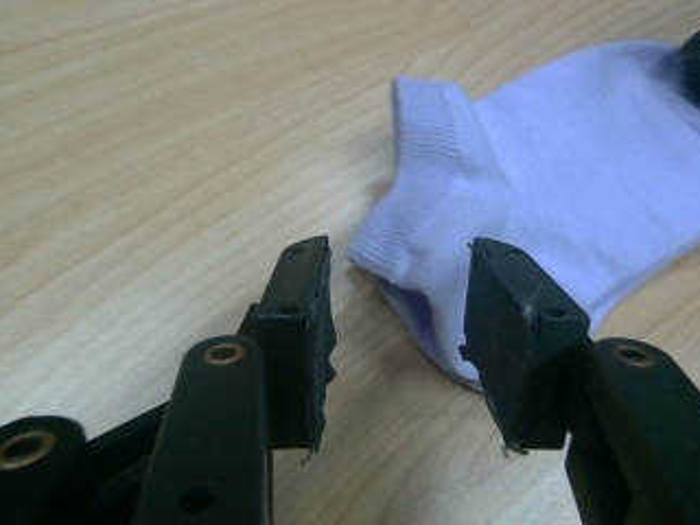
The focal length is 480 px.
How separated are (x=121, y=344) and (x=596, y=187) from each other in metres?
0.16

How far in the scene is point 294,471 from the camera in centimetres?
12.2

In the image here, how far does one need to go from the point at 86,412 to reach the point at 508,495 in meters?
0.11

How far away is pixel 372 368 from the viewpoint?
0.14m

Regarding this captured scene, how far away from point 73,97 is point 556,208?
180 mm

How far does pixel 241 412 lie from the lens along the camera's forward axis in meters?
0.06

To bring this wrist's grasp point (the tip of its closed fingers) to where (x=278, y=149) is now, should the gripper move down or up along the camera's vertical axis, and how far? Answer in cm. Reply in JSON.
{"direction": "up", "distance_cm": 4.7}

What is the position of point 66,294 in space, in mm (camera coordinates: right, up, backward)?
(-83, -9, -139)

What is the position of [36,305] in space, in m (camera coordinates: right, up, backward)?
(-0.091, -0.012, -0.137)

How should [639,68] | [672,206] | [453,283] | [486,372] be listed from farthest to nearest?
[639,68] → [672,206] → [453,283] → [486,372]

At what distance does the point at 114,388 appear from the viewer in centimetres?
12.8

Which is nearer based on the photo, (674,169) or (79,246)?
(79,246)

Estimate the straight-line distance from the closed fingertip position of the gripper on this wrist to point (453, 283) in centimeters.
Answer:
1.8

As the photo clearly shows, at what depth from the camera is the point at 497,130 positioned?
6.85 inches

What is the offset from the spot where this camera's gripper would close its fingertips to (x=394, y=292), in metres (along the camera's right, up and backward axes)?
(0.002, -0.002, -0.029)

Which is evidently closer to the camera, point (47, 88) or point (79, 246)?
point (79, 246)

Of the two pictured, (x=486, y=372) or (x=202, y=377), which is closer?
(x=202, y=377)

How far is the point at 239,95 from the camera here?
0.601ft

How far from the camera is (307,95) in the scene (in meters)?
0.19

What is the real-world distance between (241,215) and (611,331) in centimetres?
12.3

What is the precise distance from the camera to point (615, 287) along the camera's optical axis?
0.494 feet

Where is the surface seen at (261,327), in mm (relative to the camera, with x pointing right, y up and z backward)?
(-14, -10, -77)

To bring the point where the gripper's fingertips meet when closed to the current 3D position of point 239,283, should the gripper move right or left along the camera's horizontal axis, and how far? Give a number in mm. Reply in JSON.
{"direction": "left", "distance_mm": 46}

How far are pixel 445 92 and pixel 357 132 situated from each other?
5.3 cm

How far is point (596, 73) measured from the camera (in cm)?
18.7

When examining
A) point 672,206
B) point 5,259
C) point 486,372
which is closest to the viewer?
point 486,372

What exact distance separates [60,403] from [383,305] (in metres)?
0.09
